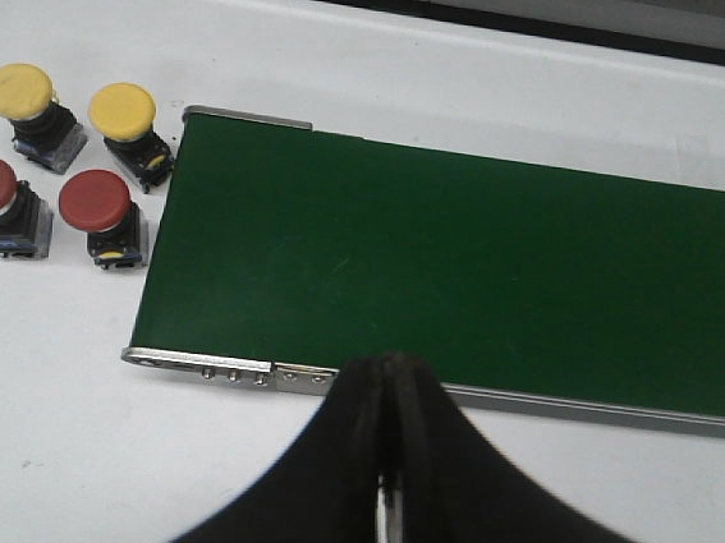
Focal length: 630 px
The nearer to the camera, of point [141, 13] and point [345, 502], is point [345, 502].
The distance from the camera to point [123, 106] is 37.8 centimetres.
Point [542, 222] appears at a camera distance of 38.8 centimetres.
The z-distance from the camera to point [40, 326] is 40.5 centimetres.
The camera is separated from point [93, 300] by 41.3 centimetres.
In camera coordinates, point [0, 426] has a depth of 38.4 centimetres.
